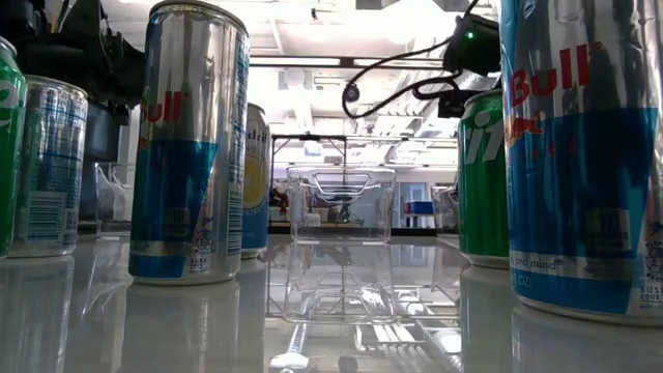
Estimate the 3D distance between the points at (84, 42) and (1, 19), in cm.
12.4
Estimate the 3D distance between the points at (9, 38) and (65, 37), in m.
0.066
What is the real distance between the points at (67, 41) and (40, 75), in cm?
5.3
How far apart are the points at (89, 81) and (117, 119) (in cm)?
8.8
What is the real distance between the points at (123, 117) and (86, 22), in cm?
15.5
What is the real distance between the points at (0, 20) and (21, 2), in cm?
3.2
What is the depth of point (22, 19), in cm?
37.8
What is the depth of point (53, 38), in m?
0.385
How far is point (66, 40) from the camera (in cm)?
38.9
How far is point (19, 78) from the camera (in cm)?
36.8
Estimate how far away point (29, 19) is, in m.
0.387
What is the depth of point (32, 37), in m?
0.401
